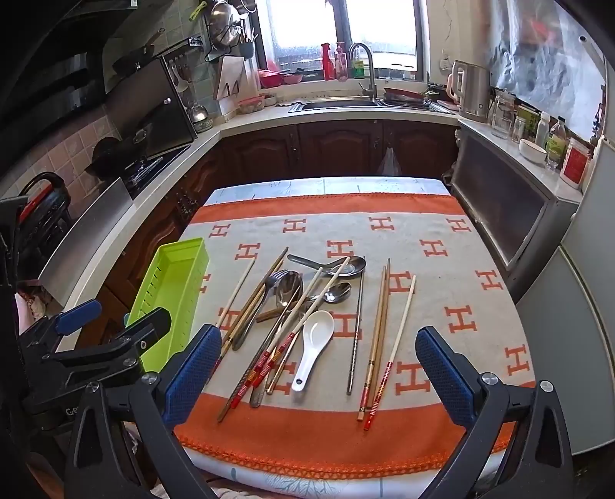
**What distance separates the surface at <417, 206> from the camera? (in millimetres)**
Roughly 486 millimetres from the viewpoint.

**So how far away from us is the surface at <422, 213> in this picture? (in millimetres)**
Around 467 millimetres.

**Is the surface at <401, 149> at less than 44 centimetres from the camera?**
no

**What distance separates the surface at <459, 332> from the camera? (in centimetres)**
I'd say 28.2 centimetres.

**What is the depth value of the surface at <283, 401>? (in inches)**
About 9.8 inches from the camera.

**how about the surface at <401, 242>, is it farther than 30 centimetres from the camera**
yes

